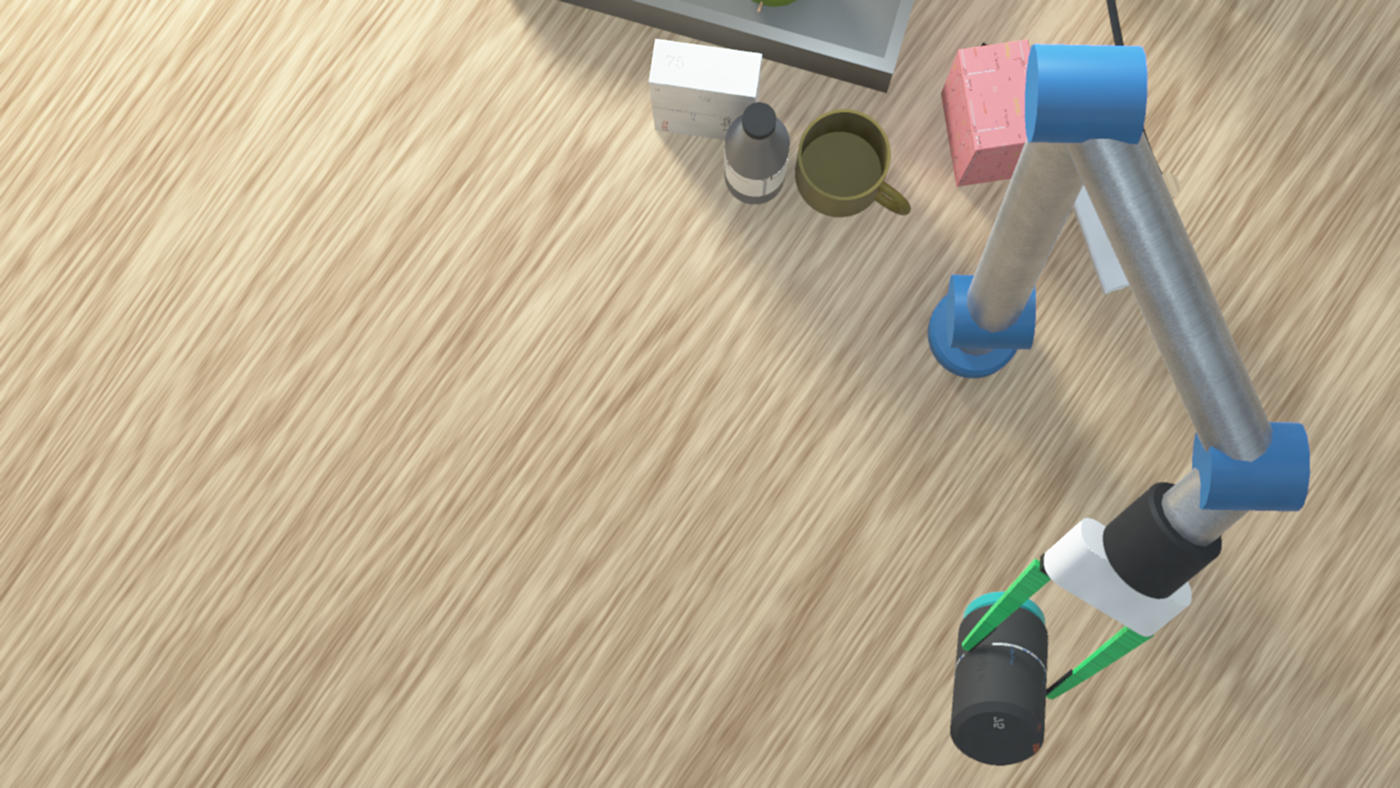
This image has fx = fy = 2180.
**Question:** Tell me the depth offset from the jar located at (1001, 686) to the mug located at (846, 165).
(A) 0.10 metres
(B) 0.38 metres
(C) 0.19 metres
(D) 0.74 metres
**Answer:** B

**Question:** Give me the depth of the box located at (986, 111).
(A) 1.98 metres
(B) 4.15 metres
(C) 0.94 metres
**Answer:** A

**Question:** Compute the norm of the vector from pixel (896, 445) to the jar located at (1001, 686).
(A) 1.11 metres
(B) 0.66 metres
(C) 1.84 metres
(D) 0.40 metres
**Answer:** D

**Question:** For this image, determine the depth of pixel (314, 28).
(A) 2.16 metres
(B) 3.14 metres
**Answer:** A

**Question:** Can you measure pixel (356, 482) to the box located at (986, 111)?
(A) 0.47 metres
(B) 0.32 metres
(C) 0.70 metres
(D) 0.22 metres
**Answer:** C

